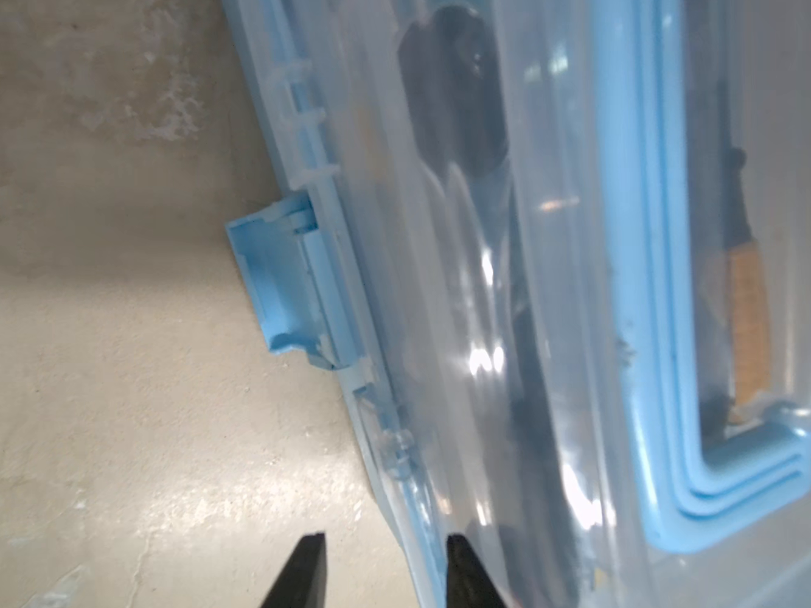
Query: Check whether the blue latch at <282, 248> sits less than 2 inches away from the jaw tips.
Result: No
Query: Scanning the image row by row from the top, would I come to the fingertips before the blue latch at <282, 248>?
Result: No
